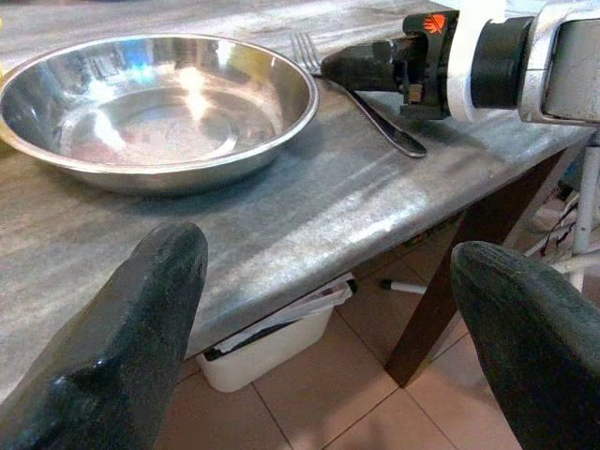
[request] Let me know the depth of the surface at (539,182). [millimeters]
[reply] About 422mm.
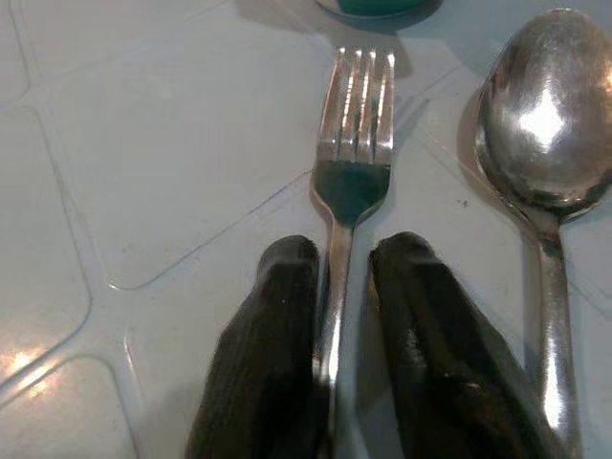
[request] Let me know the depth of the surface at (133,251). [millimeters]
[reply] About 109mm.
